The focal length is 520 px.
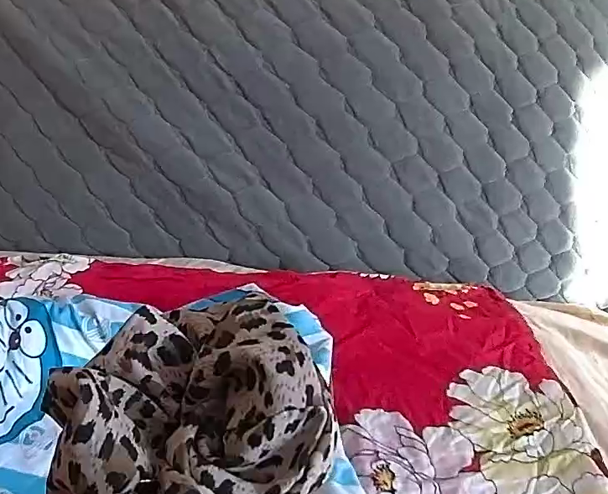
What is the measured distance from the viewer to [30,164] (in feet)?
1.995

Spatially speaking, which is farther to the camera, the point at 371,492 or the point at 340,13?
the point at 340,13

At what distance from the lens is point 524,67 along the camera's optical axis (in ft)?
2.069

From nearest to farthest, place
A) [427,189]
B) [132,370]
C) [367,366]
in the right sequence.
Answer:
1. [132,370]
2. [367,366]
3. [427,189]

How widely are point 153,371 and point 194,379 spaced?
0.010 metres

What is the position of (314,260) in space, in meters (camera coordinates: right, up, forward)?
(0.014, -0.017, 0.687)

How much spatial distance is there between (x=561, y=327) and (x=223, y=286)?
1.431 ft

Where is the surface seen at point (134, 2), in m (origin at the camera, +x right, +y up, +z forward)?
(-0.178, 0.312, 0.565)

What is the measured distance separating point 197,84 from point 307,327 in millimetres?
346

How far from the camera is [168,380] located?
0.383ft

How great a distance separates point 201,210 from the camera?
2.147 ft

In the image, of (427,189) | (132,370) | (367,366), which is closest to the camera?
(132,370)

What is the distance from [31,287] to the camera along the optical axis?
1.685ft

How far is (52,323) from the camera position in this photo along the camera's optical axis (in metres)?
0.423

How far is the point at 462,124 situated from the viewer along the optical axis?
2.135ft

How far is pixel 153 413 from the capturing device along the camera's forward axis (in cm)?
10.6

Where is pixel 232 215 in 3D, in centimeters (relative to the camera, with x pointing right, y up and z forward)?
(-8.9, 4.1, 65.9)

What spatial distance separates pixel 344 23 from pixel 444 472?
1.651 ft

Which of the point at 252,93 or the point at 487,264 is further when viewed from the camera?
the point at 487,264

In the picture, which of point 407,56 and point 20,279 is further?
point 407,56

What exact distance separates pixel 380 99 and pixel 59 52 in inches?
15.56

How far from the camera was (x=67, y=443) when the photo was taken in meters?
0.089

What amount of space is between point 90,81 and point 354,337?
0.434 metres
